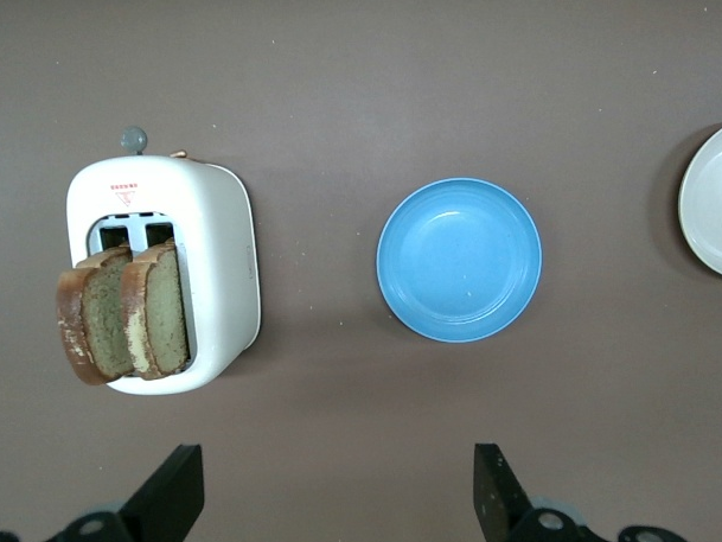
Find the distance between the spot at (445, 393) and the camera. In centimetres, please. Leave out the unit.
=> 59.0
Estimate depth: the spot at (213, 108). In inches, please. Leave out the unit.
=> 21.6
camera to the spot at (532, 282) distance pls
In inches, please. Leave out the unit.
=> 21.7
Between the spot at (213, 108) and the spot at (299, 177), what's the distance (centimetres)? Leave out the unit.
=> 12.8
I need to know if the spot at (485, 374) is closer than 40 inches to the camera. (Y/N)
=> Y
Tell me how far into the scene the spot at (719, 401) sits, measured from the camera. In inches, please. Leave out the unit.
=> 23.1
